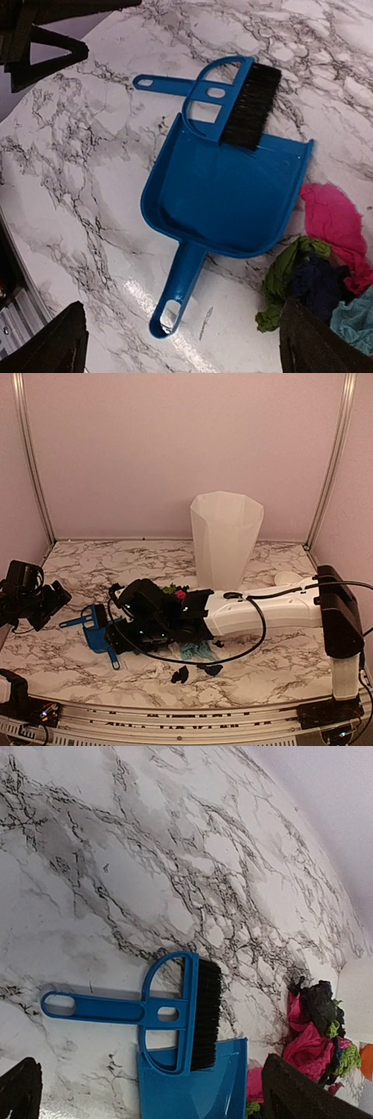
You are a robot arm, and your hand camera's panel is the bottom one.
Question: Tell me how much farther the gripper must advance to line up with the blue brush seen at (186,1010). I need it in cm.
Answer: 10.6

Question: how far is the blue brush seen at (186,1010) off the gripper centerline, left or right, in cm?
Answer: right by 3.1

